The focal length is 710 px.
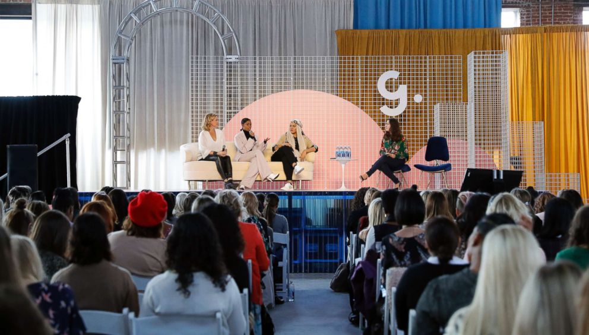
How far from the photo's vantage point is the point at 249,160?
35.2ft

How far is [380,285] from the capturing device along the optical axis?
4133 mm

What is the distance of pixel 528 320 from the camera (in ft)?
5.10

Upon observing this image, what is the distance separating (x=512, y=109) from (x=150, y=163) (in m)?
6.48

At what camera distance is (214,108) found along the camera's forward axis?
12234 mm

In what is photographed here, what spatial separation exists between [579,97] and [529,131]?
1.18 meters

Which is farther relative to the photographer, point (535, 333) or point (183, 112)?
point (183, 112)

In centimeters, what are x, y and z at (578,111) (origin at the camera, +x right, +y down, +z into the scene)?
(493, -96, 1227)

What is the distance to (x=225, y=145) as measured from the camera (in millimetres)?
11164

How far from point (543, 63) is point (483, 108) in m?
1.36

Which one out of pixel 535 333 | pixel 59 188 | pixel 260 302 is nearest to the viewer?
pixel 535 333

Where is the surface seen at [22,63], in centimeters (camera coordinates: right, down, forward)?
(-510, -194, 1326)

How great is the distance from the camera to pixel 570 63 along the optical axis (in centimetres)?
1222

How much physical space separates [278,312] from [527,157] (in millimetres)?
6942

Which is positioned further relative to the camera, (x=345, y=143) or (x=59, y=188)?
(x=345, y=143)

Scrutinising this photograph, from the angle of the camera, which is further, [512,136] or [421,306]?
[512,136]

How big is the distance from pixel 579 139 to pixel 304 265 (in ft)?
21.0

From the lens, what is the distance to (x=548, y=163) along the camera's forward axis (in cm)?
1223

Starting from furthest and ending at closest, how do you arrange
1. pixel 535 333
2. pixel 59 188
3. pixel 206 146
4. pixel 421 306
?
pixel 206 146 > pixel 59 188 > pixel 421 306 > pixel 535 333

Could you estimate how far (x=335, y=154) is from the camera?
38.1ft

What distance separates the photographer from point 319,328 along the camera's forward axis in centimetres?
534

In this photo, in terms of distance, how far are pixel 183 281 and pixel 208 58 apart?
10.4 m

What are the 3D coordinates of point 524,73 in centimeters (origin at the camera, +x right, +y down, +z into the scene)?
(400, -164, 1229)
